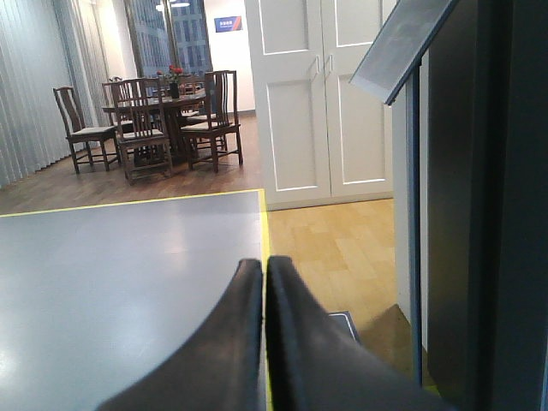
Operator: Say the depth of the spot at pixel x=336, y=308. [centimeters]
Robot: The camera is 168.9 centimeters from the spot at pixel x=336, y=308.
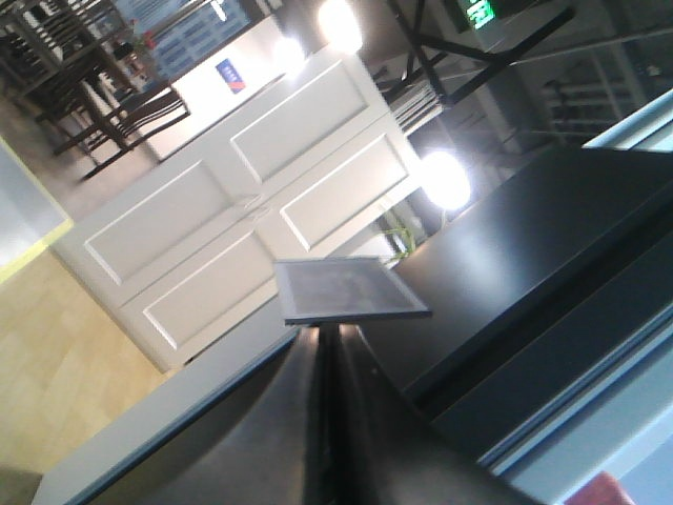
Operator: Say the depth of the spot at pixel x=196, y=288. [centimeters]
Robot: The camera is 251.0 centimeters from the spot at pixel x=196, y=288.
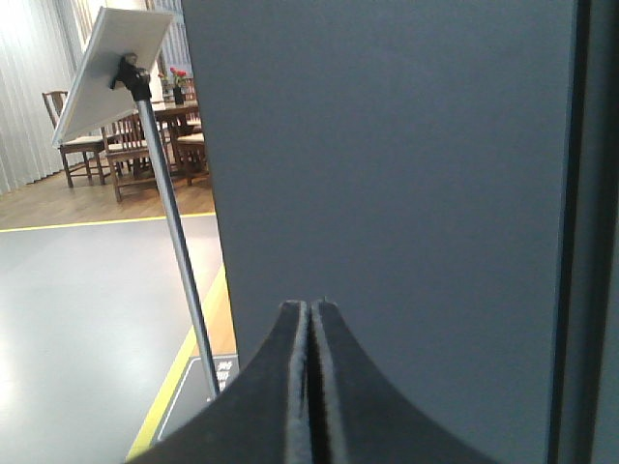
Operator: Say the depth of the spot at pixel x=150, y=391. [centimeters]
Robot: The camera is 155.7 centimeters from the spot at pixel x=150, y=391.
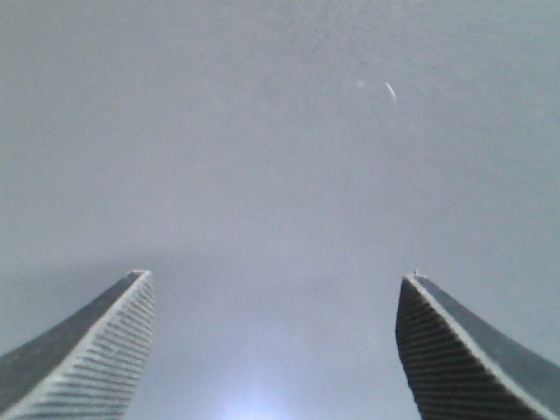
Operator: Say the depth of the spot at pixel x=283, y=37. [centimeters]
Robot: The camera is 24.3 centimeters from the spot at pixel x=283, y=37.
